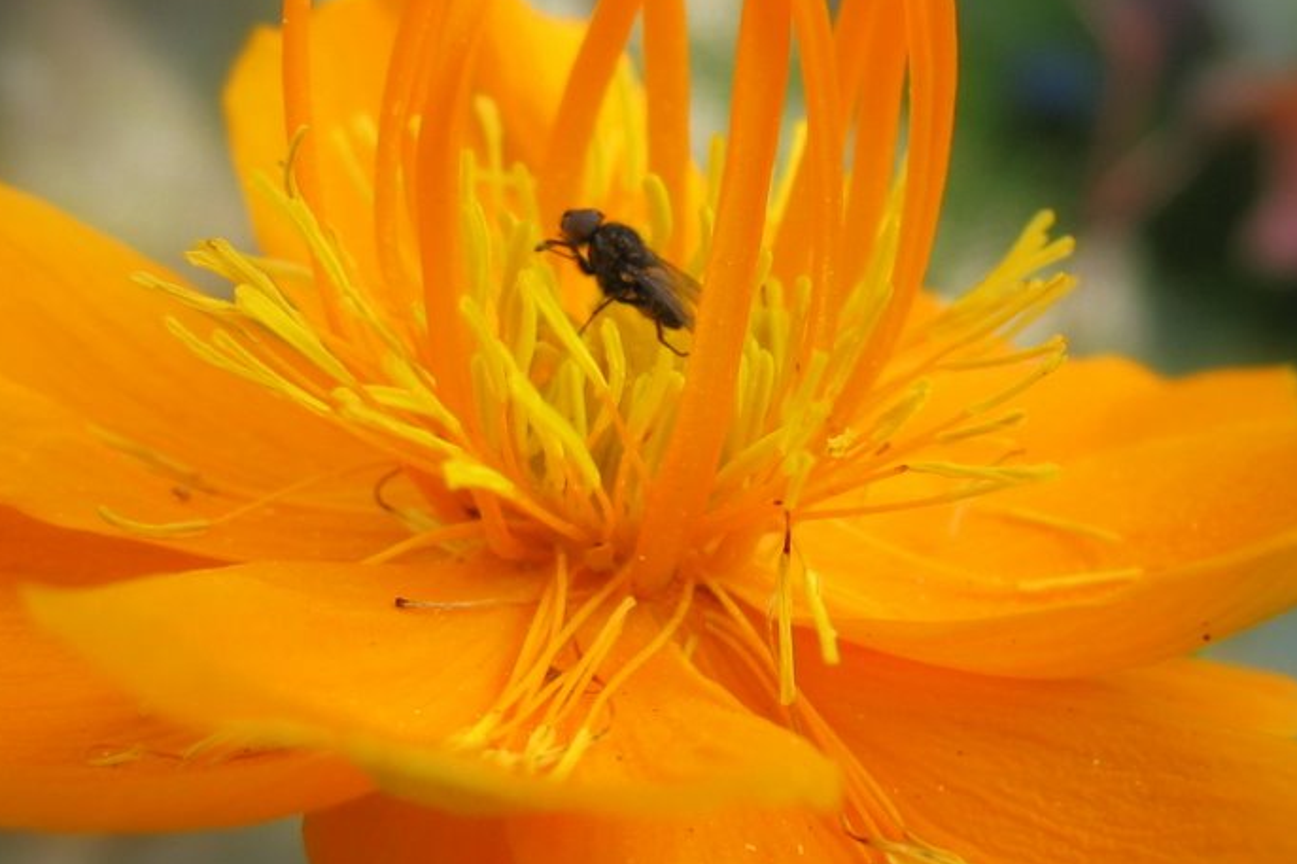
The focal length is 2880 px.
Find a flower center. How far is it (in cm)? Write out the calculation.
Pixel: (613, 386)
Opposite edges: (171, 324), (1016, 416)
Apparent size = √((1016 - 171)² + (416 - 324)²) = 850 px
Actual size ≈ 2.4 cm
Depth = focal length · actual size / apparent size = 2880 · 2.4 / 850 = 8.1 cm
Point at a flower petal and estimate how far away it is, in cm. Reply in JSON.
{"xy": [1018, 812], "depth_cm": 7.5}
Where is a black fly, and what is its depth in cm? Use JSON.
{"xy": [626, 271], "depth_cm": 8.3}
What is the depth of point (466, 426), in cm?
8.1
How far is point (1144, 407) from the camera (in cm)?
9.1
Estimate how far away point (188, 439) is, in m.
0.084
